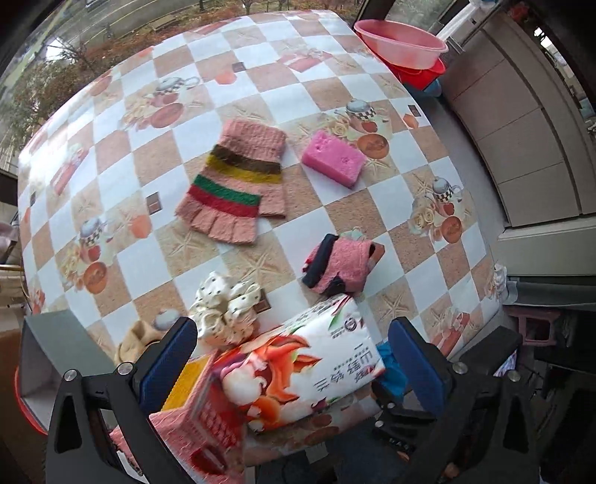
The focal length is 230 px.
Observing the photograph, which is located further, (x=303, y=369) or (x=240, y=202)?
(x=240, y=202)

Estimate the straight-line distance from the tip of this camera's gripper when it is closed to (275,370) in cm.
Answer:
9.0

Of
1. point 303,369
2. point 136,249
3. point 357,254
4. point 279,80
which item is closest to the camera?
point 303,369

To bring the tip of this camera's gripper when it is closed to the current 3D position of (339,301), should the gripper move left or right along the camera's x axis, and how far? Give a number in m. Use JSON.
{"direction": "right", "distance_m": 0.046}

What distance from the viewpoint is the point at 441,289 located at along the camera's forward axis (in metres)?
0.285

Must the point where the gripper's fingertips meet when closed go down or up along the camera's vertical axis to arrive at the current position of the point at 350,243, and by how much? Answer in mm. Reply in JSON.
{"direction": "up", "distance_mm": 45}

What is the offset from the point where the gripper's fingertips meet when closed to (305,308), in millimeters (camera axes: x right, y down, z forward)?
(15, 28, 127)

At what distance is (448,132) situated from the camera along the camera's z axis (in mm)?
960

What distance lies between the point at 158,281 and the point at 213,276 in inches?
3.30

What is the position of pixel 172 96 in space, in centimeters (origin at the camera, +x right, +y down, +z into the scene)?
(-17.8, -23.5, 24.6)

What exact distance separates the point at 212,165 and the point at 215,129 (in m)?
0.068

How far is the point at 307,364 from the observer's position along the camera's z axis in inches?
7.48

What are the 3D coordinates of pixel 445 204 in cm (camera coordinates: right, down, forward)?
(24.1, -7.9, 29.5)

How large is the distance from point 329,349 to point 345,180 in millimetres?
189

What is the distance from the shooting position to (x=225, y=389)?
0.180 meters

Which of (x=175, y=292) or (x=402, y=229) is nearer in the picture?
(x=175, y=292)

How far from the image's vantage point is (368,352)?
0.199 m

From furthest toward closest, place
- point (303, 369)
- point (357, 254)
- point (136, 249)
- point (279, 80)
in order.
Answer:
point (279, 80) → point (136, 249) → point (357, 254) → point (303, 369)

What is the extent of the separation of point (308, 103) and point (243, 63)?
0.443ft

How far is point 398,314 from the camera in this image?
0.275 meters

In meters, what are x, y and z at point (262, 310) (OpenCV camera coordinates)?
(-0.034, 0.064, 0.252)

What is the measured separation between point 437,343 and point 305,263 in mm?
238

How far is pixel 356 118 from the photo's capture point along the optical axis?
0.925 ft

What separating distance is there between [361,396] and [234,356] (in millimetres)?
183

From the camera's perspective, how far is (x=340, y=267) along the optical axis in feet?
0.714

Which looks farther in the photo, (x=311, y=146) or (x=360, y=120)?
(x=360, y=120)

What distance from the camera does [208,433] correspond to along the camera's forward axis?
115 millimetres
